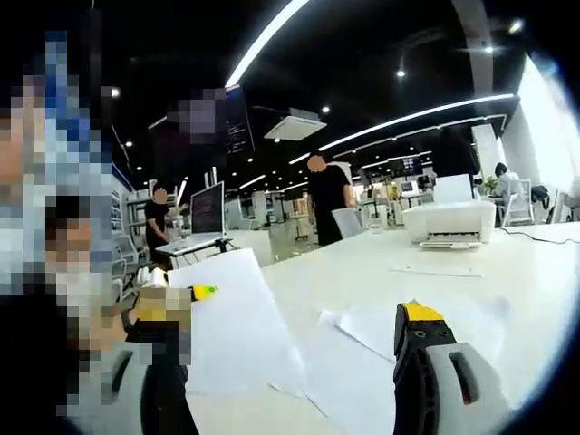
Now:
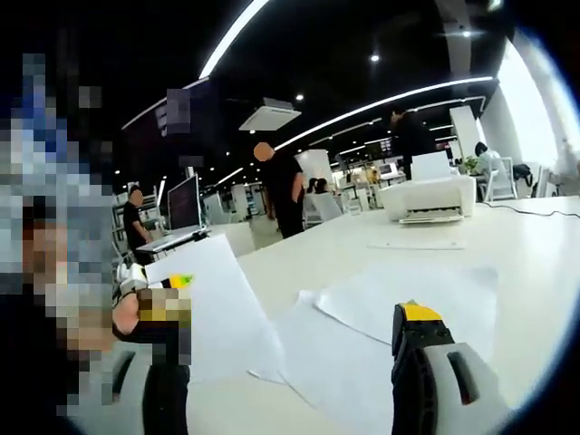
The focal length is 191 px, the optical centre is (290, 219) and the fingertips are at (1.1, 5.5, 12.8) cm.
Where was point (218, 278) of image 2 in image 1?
[243, 291]
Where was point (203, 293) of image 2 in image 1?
[227, 304]
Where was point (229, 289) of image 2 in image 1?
[254, 303]
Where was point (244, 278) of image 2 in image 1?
[268, 292]
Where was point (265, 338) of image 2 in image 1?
[288, 353]
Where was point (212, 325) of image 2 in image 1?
[235, 336]
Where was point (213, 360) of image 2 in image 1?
[235, 370]
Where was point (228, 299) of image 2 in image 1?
[252, 312]
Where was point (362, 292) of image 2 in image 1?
[382, 316]
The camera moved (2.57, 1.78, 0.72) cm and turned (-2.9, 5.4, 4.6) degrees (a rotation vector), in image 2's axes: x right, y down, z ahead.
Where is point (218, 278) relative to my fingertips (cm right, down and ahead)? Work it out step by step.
Same point in image 1: (243, 291)
Lens distortion: too large to triangulate
Depth by eye ≈ 33.5 cm
Right of the camera ≈ -13.7 cm
Down from the camera ≈ 11.2 cm
Offset = (right, down, depth) - fingertips = (-13.7, 11.2, 33.5) - (1.1, 5.5, 12.8) = (-14.8, 5.7, 20.7) cm
If I closed now, would that point be between the fingertips? no
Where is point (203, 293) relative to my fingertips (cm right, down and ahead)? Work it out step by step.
Same point in image 1: (227, 304)
Lens distortion: too large to triangulate
Depth by eye ≈ 31.1 cm
Right of the camera ≈ -16.3 cm
Down from the camera ≈ 13.7 cm
Offset = (right, down, depth) - fingertips = (-16.3, 13.7, 31.1) - (1.1, 5.5, 12.8) = (-17.4, 8.2, 18.3) cm
If I closed now, would that point be between the fingertips? no
